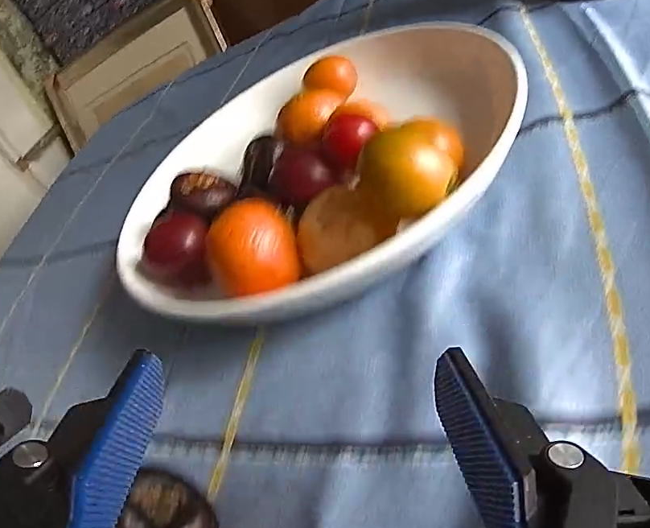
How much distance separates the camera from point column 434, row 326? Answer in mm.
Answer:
Looks like 191 mm.
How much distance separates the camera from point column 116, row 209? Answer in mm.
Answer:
Looks like 437 mm.
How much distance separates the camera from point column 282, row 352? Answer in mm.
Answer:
Looks like 220 mm.
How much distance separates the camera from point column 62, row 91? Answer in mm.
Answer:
Looks like 1330 mm.
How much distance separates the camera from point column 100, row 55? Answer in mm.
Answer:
Looks like 1252 mm.
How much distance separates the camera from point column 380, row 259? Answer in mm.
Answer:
Looks like 177 mm.
